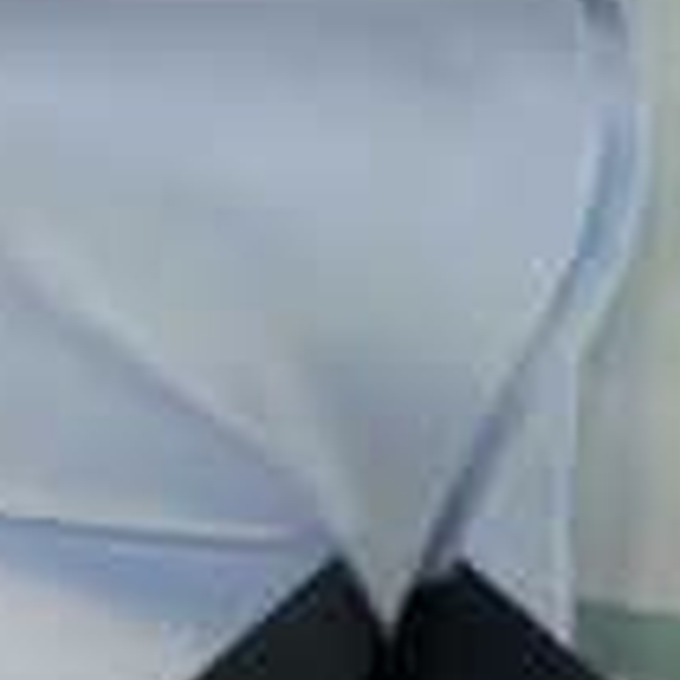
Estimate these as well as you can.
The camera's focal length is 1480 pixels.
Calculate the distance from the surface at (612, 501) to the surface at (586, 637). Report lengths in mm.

About 28 mm apart.

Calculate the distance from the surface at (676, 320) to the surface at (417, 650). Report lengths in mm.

About 64 mm apart.

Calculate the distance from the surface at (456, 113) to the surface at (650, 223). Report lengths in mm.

About 31 mm apart.

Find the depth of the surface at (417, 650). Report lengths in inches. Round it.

It's 7 in away.

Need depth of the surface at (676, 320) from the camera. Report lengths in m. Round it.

0.20 m, roughly.

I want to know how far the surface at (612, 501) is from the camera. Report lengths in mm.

The surface at (612, 501) sits about 227 mm away.

